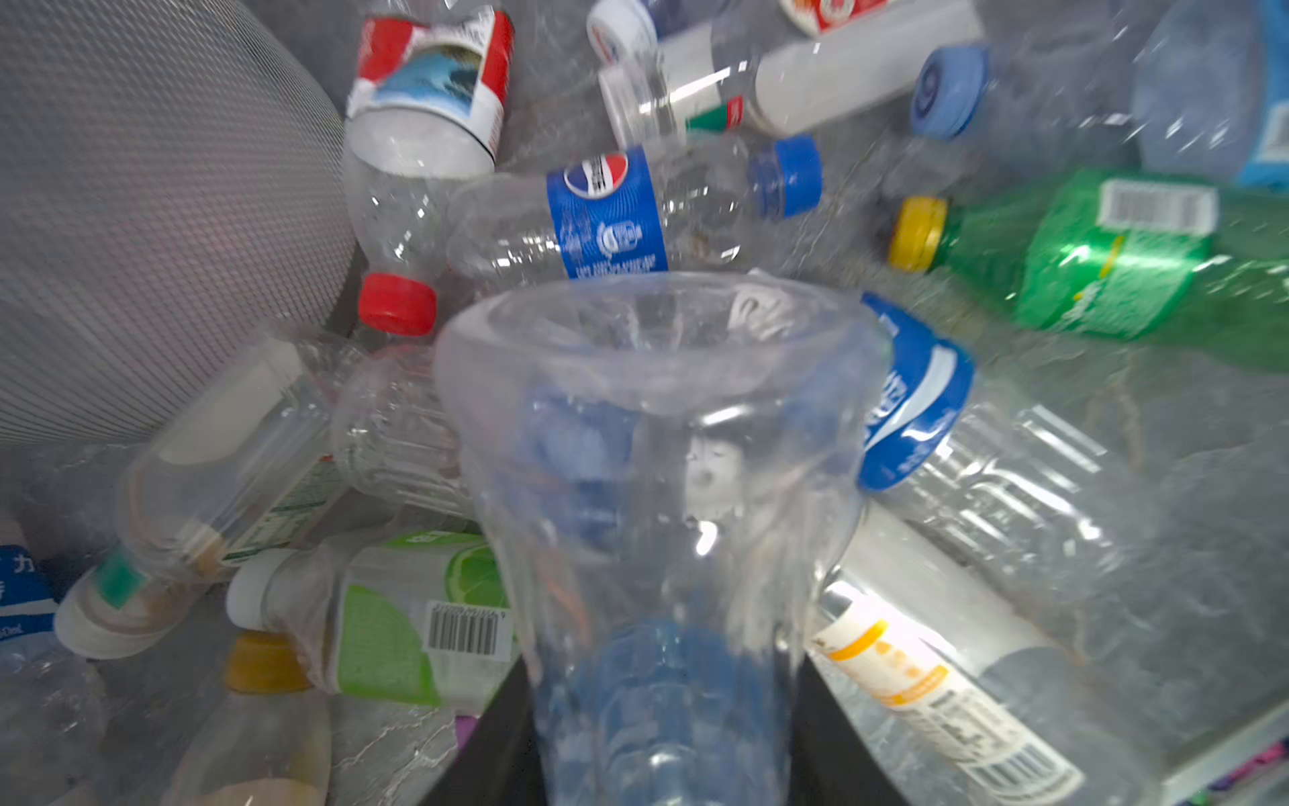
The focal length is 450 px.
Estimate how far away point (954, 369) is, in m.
0.154
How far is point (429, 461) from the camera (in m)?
0.184
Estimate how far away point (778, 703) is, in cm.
6.8
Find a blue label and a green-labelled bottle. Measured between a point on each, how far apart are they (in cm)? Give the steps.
Blue label: pixel (597, 194), depth ≈ 17.7 cm
Green-labelled bottle: pixel (1121, 256), depth ≈ 16.0 cm
Offset in the image plane ≈ 18.9 cm
Depth offset = 17.7 − 16.0 = 1.7 cm
Total distance = √(offset in the image plane² + depth offset²) = √(18.9² + 1.7²) = 19.0 cm
